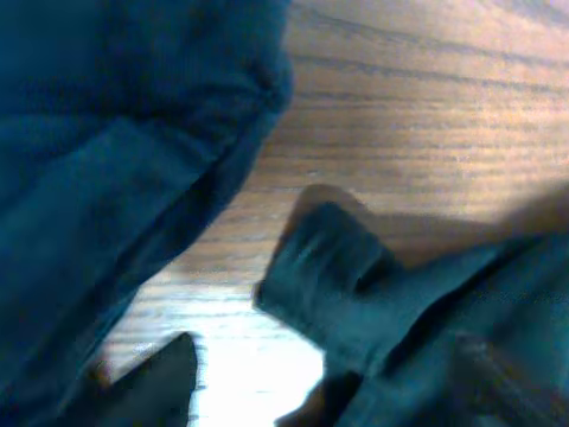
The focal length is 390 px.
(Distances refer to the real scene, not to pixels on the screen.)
The distance from the spot at pixel column 421, row 204 to the spot at pixel column 291, row 158 is 5.5 centimeters.
The depth of the spot at pixel column 510, row 409 is 6.3 centimeters.
Seen from the camera, the spot at pixel column 343, row 257 lies at a depth of 14.0 centimeters.
Looking through the camera, the spot at pixel column 487, row 401 is about 7.2 centimeters away.
The depth at the spot at pixel column 240, row 230 is 14.8 centimeters.
The spot at pixel column 421, row 204 has a depth from the camera of 14.9 centimeters.
The estimated depth of the spot at pixel column 288, row 293 from the camera is 14.6 centimeters.
The camera's distance to the spot at pixel column 291, row 158 comes out to 14.7 centimeters.
